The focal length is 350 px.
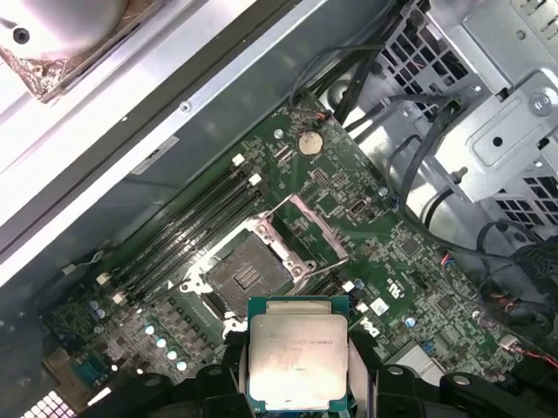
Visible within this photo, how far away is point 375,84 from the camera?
1.014 ft

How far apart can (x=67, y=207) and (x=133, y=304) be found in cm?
16.9

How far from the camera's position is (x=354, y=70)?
1.001 ft

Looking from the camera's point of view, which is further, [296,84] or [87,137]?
[87,137]

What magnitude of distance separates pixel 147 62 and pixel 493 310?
37.9cm

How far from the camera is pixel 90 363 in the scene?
297 millimetres

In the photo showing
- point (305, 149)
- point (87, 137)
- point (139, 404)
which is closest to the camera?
point (139, 404)

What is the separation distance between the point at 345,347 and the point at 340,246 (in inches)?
3.99

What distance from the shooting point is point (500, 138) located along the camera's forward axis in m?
0.212

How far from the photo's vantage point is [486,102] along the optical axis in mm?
211

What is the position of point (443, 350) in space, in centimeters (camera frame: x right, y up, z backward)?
(14.5, -12.1, -30.2)

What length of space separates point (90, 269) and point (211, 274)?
105 mm

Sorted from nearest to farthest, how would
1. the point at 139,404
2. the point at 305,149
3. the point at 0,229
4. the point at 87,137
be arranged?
the point at 139,404, the point at 0,229, the point at 305,149, the point at 87,137

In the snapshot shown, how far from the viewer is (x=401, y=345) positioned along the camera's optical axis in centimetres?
30.2

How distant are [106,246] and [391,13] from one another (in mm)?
296

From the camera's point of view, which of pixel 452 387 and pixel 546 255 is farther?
pixel 546 255

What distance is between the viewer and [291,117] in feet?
0.961

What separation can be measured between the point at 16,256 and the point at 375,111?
27.8 centimetres

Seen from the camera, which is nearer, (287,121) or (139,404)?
(139,404)

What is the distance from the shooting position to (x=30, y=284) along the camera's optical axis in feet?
0.716

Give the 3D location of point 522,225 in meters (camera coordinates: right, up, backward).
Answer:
(0.209, -0.010, -0.293)

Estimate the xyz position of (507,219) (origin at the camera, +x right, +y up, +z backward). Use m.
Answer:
(0.206, -0.006, -0.307)

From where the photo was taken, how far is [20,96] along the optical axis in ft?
1.053
